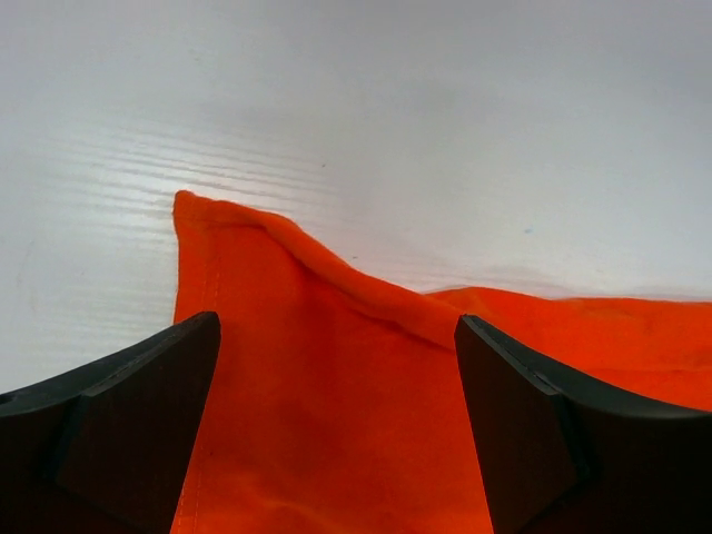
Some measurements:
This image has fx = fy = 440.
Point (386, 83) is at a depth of 19.4 centimetres.
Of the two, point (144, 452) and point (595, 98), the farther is point (595, 98).
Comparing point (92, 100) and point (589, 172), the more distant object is point (589, 172).
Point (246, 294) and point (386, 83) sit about 11.2 centimetres from each other.
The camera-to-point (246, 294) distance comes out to 17.7 centimetres.
